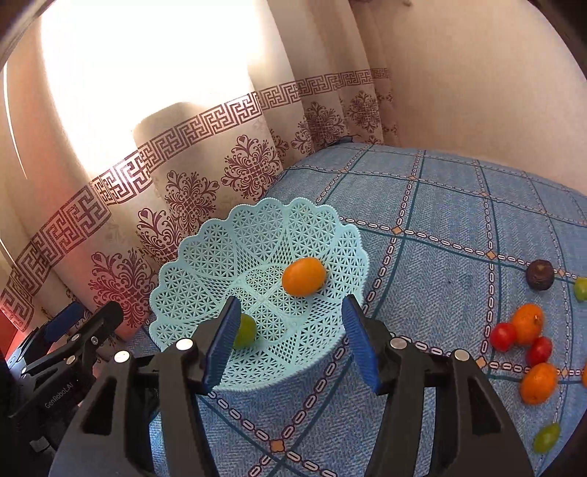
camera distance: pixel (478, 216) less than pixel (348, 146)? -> yes
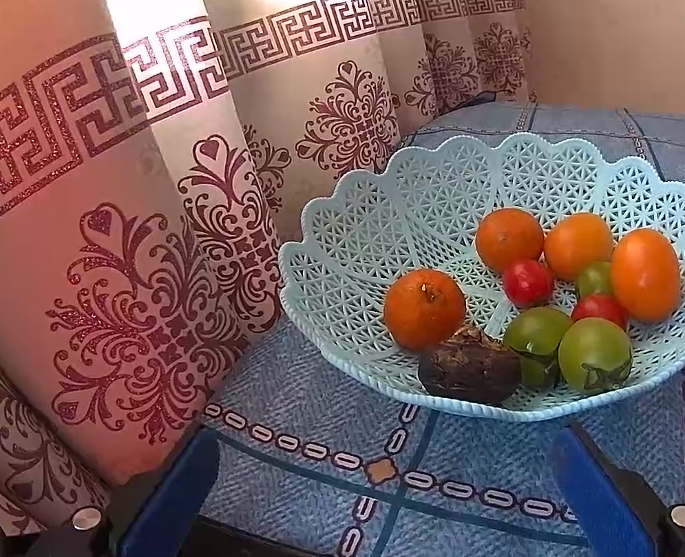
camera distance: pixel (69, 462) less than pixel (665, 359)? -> no
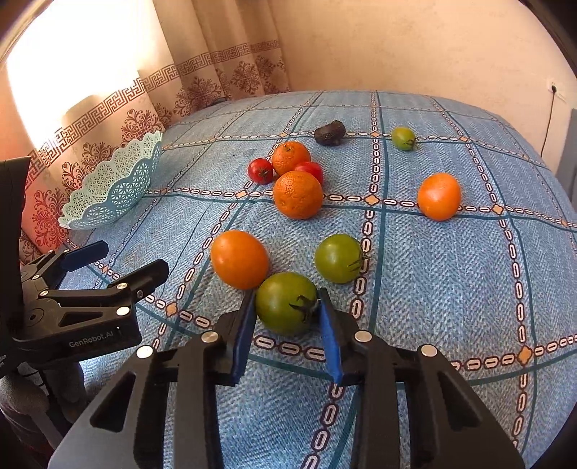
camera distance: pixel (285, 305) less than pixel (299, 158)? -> yes
